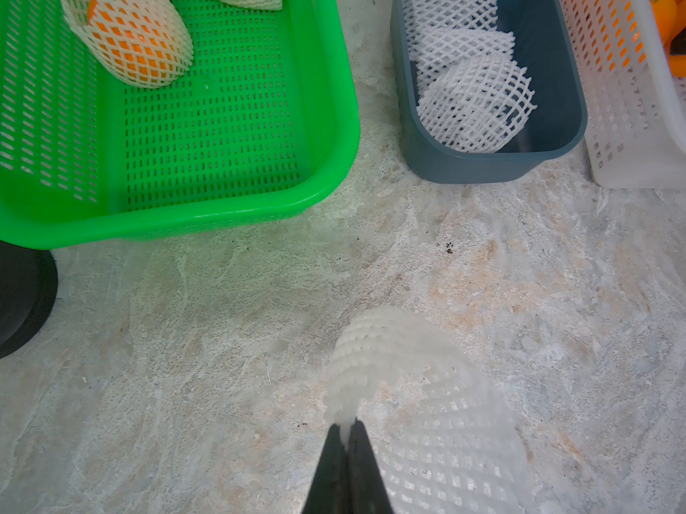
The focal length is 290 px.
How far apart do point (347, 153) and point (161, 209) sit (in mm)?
125

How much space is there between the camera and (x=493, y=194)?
0.302m

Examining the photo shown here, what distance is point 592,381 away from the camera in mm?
263

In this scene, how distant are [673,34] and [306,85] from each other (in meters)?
0.394

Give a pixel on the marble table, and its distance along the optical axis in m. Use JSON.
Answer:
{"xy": [571, 312], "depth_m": 0.277}

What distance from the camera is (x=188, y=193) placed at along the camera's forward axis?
0.942 ft

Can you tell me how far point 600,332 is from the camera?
0.274m

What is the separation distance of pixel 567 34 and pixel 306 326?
1.174 feet

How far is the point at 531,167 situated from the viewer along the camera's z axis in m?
0.261

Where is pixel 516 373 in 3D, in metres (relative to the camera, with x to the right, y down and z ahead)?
(0.163, 0.102, 0.262)

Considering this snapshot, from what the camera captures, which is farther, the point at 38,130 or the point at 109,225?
the point at 38,130

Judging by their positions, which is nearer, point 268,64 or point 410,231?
point 410,231

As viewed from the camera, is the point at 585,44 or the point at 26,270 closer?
the point at 26,270

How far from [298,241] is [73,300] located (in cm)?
20.5

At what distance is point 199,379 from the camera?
0.250m

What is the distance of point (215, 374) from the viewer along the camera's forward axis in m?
0.252

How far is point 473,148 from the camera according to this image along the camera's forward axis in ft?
0.862

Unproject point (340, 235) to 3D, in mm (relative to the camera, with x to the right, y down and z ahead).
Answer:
(-2, -19, 285)
